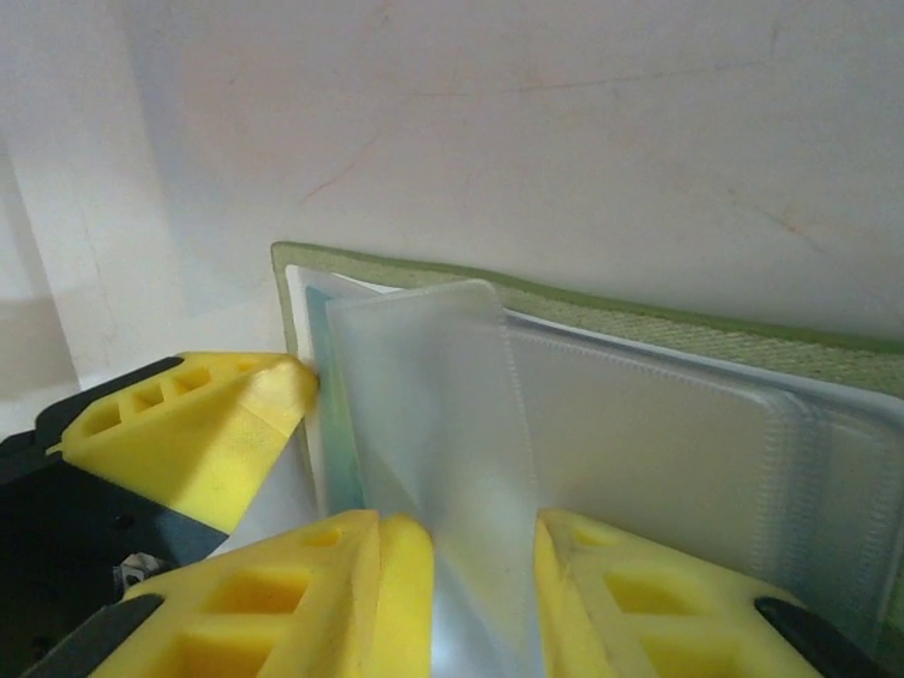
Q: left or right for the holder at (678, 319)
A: right
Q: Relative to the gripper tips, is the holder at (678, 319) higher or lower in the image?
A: higher
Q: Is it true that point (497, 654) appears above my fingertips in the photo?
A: no
